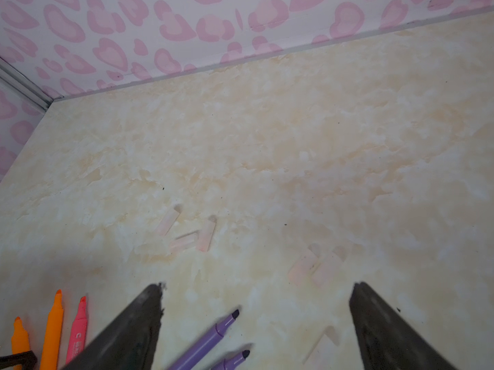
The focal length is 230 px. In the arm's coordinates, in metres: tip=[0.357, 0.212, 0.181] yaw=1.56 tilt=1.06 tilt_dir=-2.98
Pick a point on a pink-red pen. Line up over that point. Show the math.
Pink-red pen: pixel (79, 325)
Spot straight below the gripper: (302, 311)
Gap right in the picture ≈ -0.272 m
Gap up in the picture ≈ -0.009 m
Picture right, in the arm's axes = (cos(yaw), sin(yaw)) = (cos(1.56), sin(1.56)) = (0.011, 1.000)
Picture up, in the arm's axes = (-sin(yaw), cos(yaw)) = (-1.000, 0.011)
Move = gap right × picture right + gap up × picture up = -0.272 × (0.011, 1.000) + (-0.009) × (-1.000, 0.011) = (0.006, -0.272) m
New position = tip + move = (0.357, 0.212) + (0.006, -0.272) = (0.363, -0.060) m
Length of the move = √(0.006² + (-0.272)²) = 0.272 m
Lined up before the move (within 0.02 m)? 0.272 ≥ 0.02, so no
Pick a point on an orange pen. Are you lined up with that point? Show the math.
Orange pen: pixel (54, 320)
Spot straight below the gripper: (302, 311)
Gap right in the picture ≈ -0.315 m
Gap up in the picture ≈ -0.004 m
Picture right, in the arm's axes = (cos(yaw), sin(yaw)) = (cos(1.56), sin(1.56)) = (0.011, 1.000)
Picture up, in the arm's axes = (-sin(yaw), cos(yaw)) = (-1.000, 0.011)
Move = gap right × picture right + gap up × picture up = -0.315 × (0.011, 1.000) + (-0.004) × (-1.000, 0.011) = (0.001, -0.315) m
New position = tip + move = (0.357, 0.212) + (0.001, -0.315) = (0.358, -0.103) m
Length of the move = √(0.001² + (-0.315)²) = 0.315 m
Lined up (within 0.02 m)? 0.315 ≥ 0.02, so no
